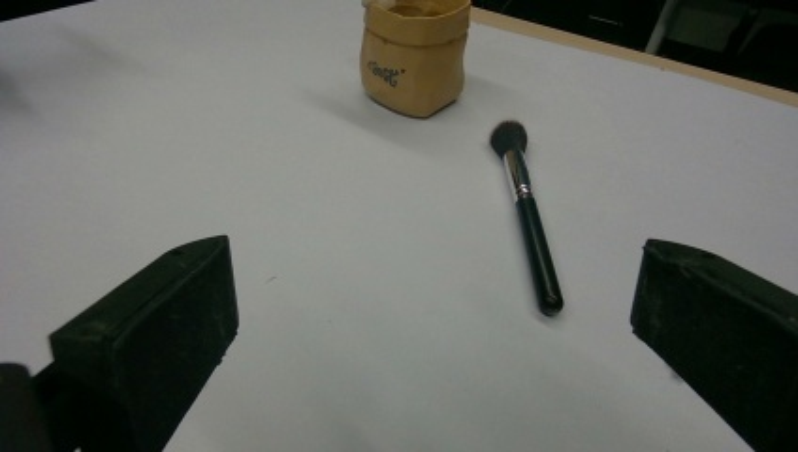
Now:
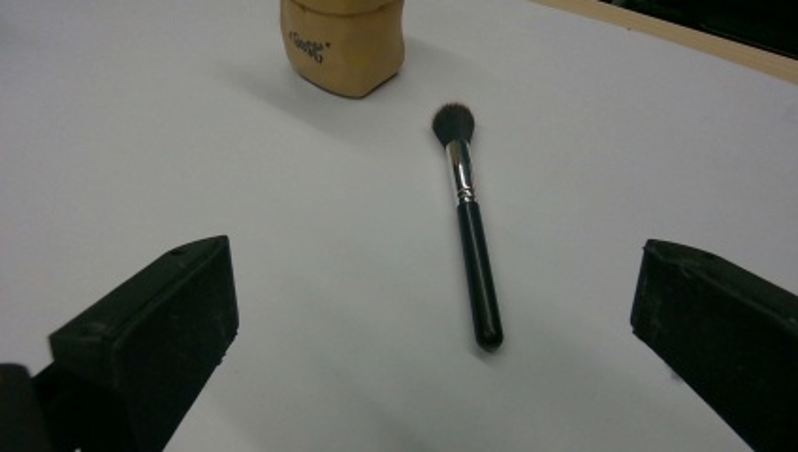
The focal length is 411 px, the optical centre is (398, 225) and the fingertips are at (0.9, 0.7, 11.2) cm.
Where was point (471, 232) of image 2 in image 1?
[530, 223]
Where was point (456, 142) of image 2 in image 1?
[512, 151]
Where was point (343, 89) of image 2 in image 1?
[412, 109]
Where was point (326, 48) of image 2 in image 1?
[401, 73]
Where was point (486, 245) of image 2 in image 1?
[544, 233]
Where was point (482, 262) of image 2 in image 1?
[541, 246]
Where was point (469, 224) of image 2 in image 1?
[527, 216]
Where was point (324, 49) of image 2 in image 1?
[399, 75]
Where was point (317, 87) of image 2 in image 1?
[386, 109]
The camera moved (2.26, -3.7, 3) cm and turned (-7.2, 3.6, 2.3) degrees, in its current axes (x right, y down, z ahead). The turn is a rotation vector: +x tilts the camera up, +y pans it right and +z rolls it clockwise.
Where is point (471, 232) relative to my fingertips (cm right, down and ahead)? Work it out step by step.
In image 1: (530, 223)
Lens distortion: small
Without the rotation = (530, 223) rotated by (7.2, -3.6, -2.3) degrees = (502, 167)
Parallax in y = 167 − 232 = -65 px
Pixels from centre = 167 − 225 = -58 px
Depth = (focal length × move down − pixels from centre × move ahead) / parallax = (411 × (-3.7) − (-58) × 3) / (-65) = (-1520.7 − (-174)) / (-65) = -1346.7 / (-65) = 20.7 cm
Right of the camera = (x − centre x) × depth / focal length = (471 − 398) × 20.7 / 411 = 3.7 cm
Down from the camera = (y − centre y) × depth / focal length = (232 − 225) × 20.7 / 411 = 0.4 cm
From the fingertips = (right, down, depth) − fingertips = (3.7, 0.4, 20.7) − (0.9, 0.7, 11.2) = (2.8, -0.3, 9.5) cm
Would the fingertips close on that exact spot? no
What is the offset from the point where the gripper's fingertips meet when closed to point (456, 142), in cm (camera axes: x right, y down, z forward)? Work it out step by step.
In image 1: (512, 151)
Lens distortion: small
Without the rotation = (512, 151) rotated by (7.2, -3.6, -2.3) degrees = (484, 94)
Parallax in y = 94 − 142 = -48 px
Pixels from centre = 94 − 225 = -131 px
Depth = (focal length × move down − pixels from centre × move ahead) / parallax = (411 × (-3.7) − (-131) × 3) / (-48) = (-1520.7 − (-393)) / (-48) = -1127.7 / (-48) = 23.5 cm
Right of the camera = (x − centre x) × depth / focal length = (456 − 398) × 23.5 / 411 = 3.3 cm
Down from the camera = (y − centre y) × depth / focal length = (142 − 225) × 23.5 / 411 = -4.7 cm
From the fingertips = (right, down, depth) − fingertips = (3.3, -4.7, 23.5) − (0.9, 0.7, 11.2) = (2.4, -5.4, 12.3) cm
Would the fingertips close on that exact spot? no
